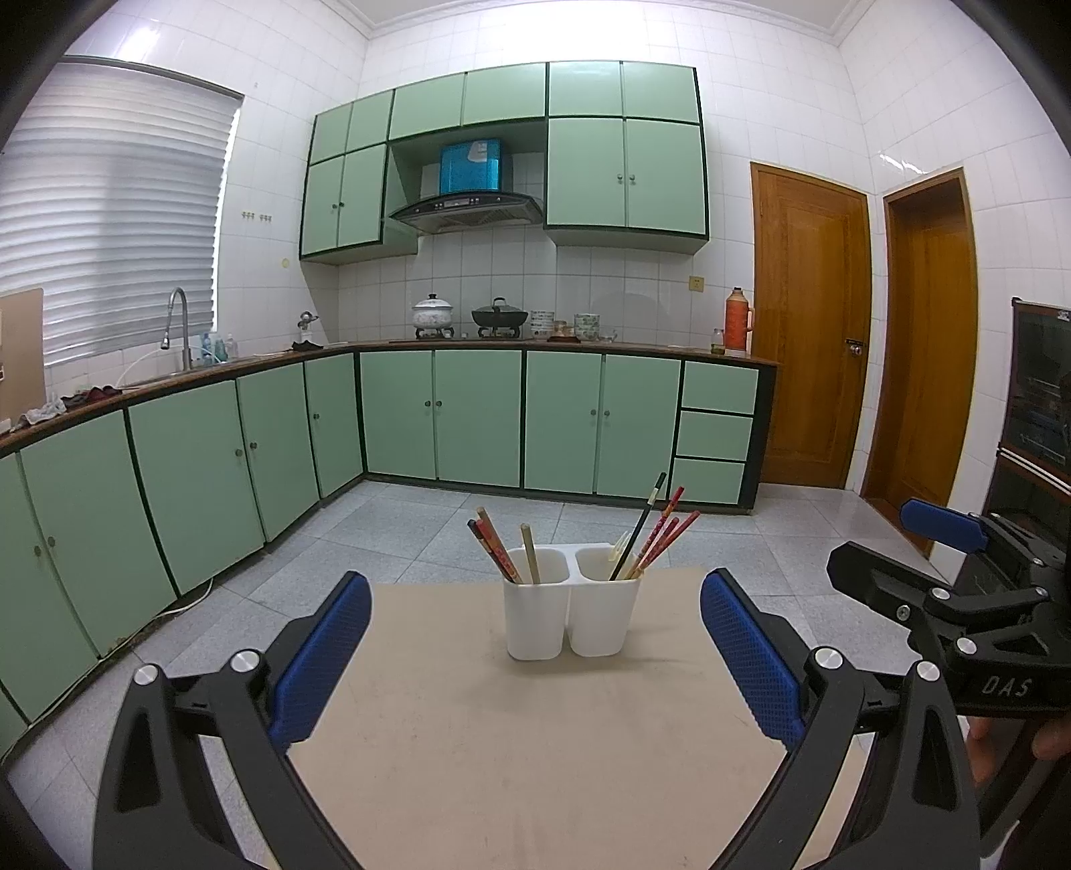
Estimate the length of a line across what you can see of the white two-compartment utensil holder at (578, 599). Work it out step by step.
Actual span ≈ 14.1 cm
Edges: (504, 605), (635, 597)
Apparent span = √((635 - 504)² + (605 - 597)²) = 131 px
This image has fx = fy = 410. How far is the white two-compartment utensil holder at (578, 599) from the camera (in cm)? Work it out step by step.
Distance = focal length × actual span / apparent span = 410 × 14.1 / 131 = 44.1 cm
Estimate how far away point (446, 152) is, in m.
1.81
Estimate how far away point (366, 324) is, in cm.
252.6
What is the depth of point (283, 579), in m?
1.28
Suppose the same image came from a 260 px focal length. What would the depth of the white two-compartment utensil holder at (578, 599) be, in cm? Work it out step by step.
Distance = focal length × actual span / apparent span = 260 × 14.1 / 131 = 28.0 cm
